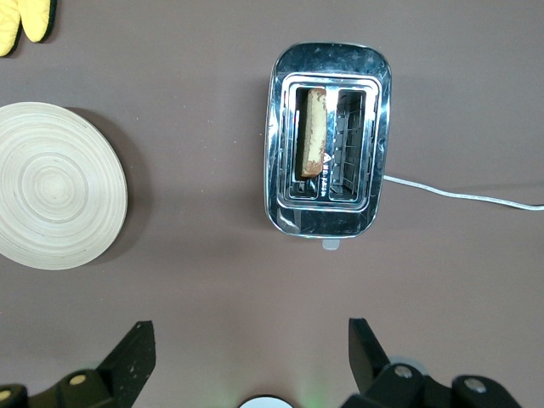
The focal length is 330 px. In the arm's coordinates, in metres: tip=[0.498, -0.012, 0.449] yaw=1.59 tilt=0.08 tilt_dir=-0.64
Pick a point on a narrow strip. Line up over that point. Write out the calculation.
Narrow strip: at (314, 132)
Going straight down, the gripper lands at: (273, 214)
Gap right in the picture: about 0.049 m
Gap up in the picture: about 0.103 m
Picture right, in the arm's axes = (cos(yaw), sin(yaw)) = (cos(1.59), sin(1.59)) = (-0.019, 1.000)
Picture up, in the arm's axes = (-sin(yaw), cos(yaw)) = (-1.000, -0.019)
Move = gap right * picture right + gap up * picture up = 0.049 * (-0.019, 1.000) + 0.103 * (-1.000, -0.019) = (-0.104, 0.047) m
Target = tip + move = (0.498, -0.012) + (-0.104, 0.047) = (0.394, 0.035) m
Length of the move = sqrt((-0.104)^2 + 0.047^2) = 0.114 m
Lined up to begin with (within 0.02 m)? 0.114 >= 0.02, so no
